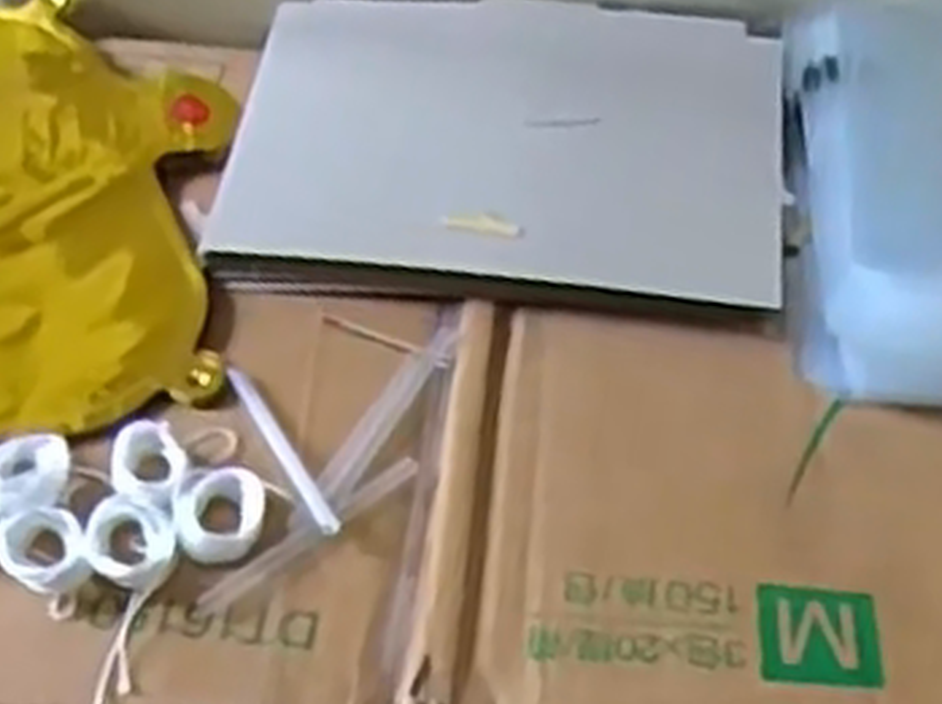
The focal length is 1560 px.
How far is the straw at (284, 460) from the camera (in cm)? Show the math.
Endpoints: (229, 364), (334, 535)
True size ~ 6.1 cm
Size in pixels = sqrt((334 - 229)**2 + (535 - 364)**2) = 201 px
Depth = focal length * true size / size in pixels = 1560 * 6.1 / 201 = 47.3 cm
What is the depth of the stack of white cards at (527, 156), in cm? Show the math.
Endpoints: (231, 149), (784, 182)
True size ~ 21.0 cm
Size in pixels = sqrt((784 - 231)**2 + (182 - 149)**2) = 554 px
Depth = focal length * true size / size in pixels = 1560 * 21.0 / 554 = 59.1 cm
